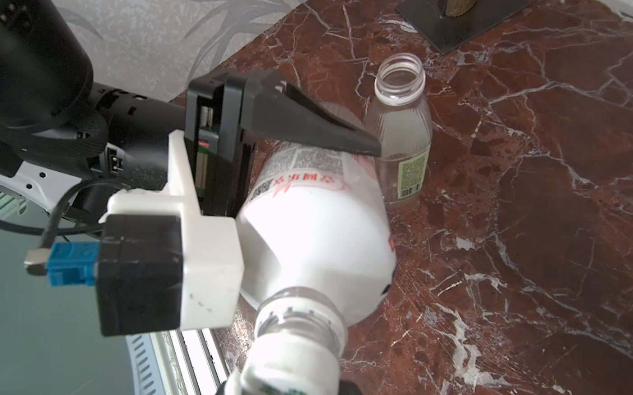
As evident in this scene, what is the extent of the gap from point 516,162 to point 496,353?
0.224 metres

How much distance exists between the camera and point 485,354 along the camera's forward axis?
0.338 m

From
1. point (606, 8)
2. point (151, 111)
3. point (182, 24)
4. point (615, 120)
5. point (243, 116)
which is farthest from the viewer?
point (182, 24)

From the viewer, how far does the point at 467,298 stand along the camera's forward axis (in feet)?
1.195

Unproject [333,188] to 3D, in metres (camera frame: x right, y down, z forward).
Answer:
(0.006, -0.003, 0.119)

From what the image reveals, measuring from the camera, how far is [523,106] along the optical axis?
45.3 centimetres

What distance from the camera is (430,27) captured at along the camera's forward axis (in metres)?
0.544

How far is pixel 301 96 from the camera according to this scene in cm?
18.1

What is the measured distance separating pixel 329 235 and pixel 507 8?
0.577 m

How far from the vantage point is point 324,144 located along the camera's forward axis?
0.515 ft

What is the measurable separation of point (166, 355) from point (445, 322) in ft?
1.217

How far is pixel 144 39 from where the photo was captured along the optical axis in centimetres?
59.8

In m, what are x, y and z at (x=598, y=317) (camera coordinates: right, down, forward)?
(0.286, 0.116, 0.335)

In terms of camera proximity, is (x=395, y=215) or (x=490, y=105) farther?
(x=490, y=105)

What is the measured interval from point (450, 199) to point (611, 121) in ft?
0.679

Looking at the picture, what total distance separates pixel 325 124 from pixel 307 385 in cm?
11.3

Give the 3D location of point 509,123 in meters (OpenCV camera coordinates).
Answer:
(0.257, -0.091, 0.447)

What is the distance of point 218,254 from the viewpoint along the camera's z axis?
100mm

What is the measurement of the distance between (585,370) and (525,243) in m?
0.127

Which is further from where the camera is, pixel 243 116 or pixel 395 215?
pixel 395 215

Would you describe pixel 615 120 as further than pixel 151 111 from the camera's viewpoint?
Yes

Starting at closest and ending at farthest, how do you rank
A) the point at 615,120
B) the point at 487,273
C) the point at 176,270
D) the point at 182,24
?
the point at 176,270 < the point at 487,273 < the point at 615,120 < the point at 182,24

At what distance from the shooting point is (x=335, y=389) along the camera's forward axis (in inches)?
3.24
